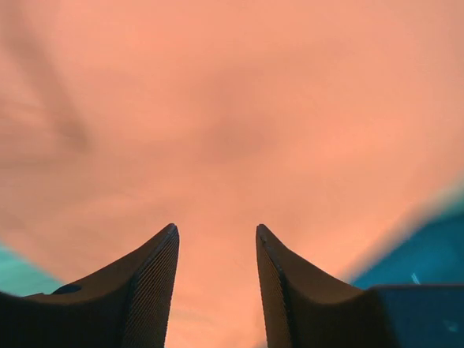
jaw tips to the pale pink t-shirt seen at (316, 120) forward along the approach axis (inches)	4.9
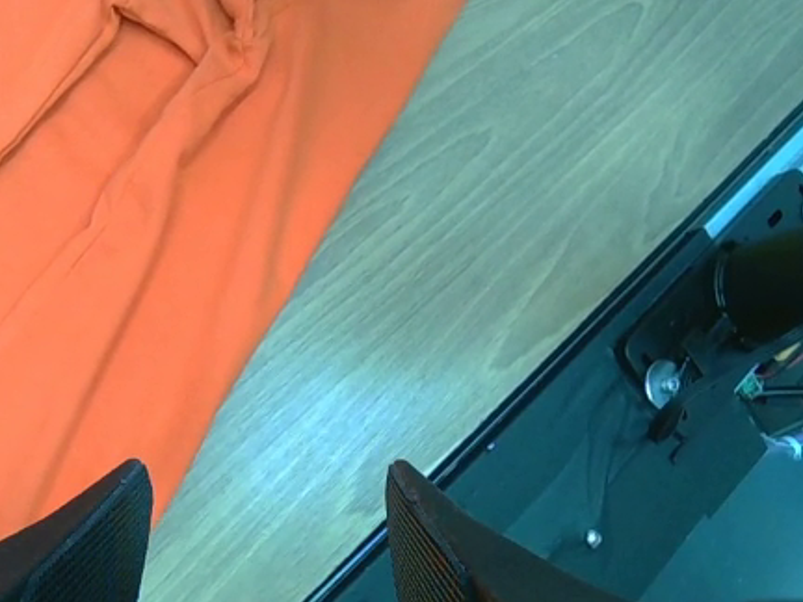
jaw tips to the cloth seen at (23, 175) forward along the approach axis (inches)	7.0
